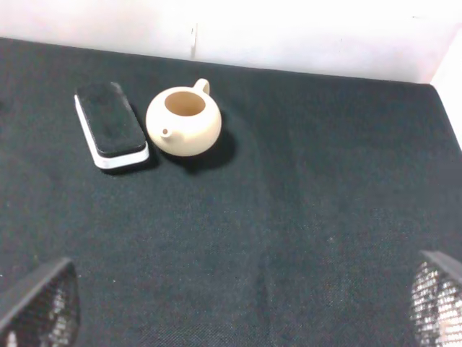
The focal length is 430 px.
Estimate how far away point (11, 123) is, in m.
0.529
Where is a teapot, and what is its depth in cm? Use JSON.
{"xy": [184, 121], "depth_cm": 46.6}
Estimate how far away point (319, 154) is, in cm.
53.0
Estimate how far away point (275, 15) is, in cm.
58.9
